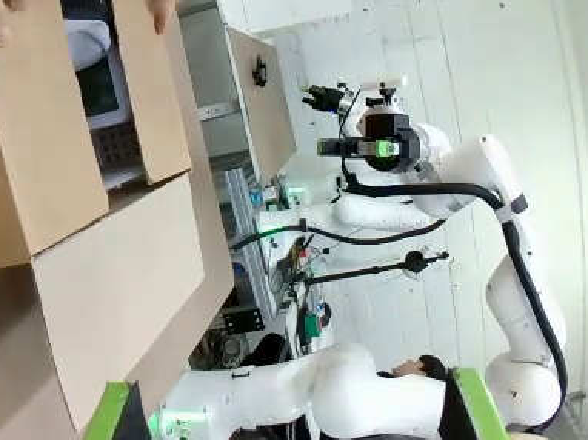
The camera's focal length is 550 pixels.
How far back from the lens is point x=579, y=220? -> Looks like 339.3 cm.
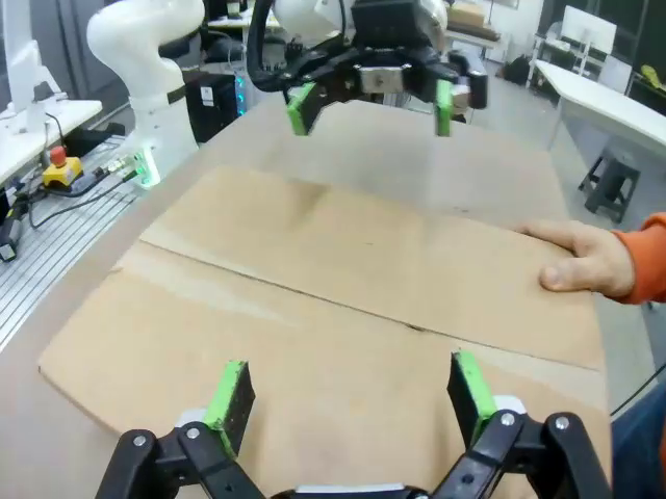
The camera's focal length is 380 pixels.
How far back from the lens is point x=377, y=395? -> Looks like 17.8 cm.
